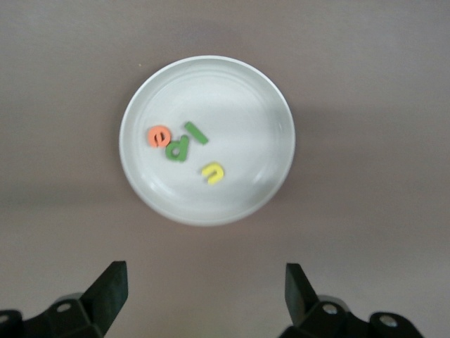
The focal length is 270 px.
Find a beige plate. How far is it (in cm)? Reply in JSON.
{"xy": [267, 177], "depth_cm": 34.7}
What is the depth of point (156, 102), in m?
0.300
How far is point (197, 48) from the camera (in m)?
0.293
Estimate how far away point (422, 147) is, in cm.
38.0
